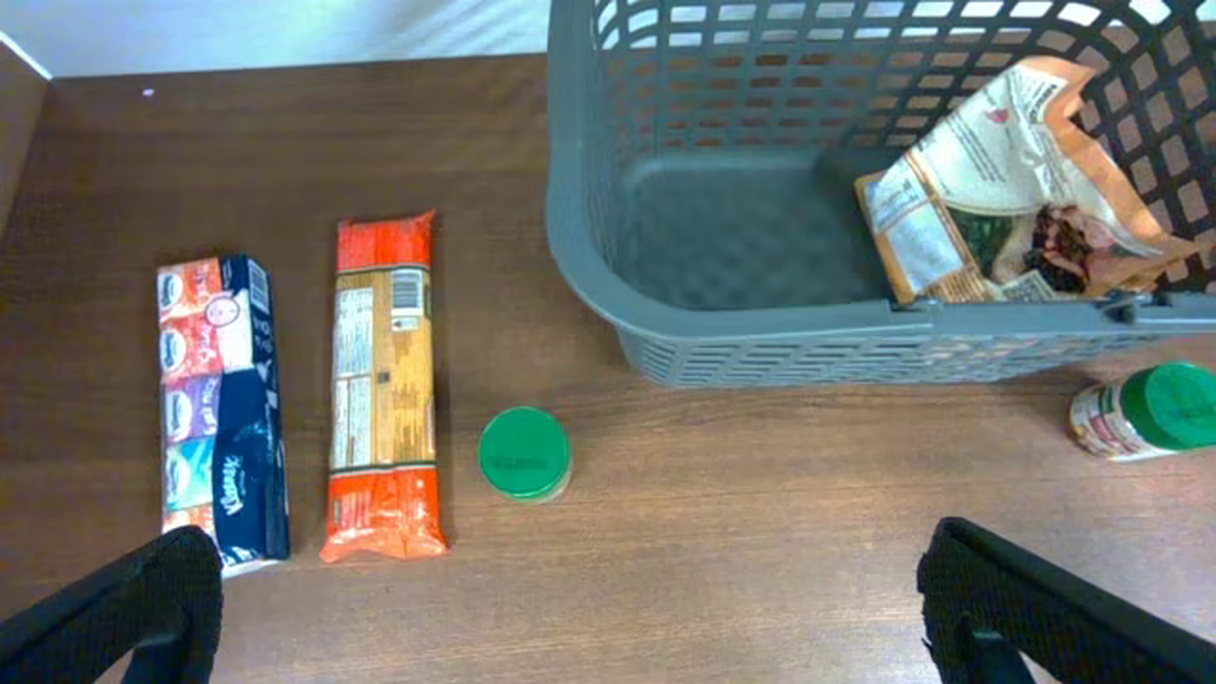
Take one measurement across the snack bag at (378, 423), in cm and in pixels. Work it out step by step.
Actual size ≈ 29.3 cm
Edge pixels: (372, 223), (383, 553)
Size in the image = √((383 - 372)² + (553 - 223)²) = 330 px
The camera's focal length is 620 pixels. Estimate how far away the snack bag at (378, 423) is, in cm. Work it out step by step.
Depth = focal length · actual size / size in the image = 620 · 29.3 / 330 = 55.0 cm
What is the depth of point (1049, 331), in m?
0.278
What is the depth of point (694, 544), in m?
0.509
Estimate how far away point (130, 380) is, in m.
0.553
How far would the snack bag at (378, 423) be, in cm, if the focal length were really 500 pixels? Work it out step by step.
Depth = focal length · actual size / size in the image = 500 · 29.3 / 330 = 44.4 cm
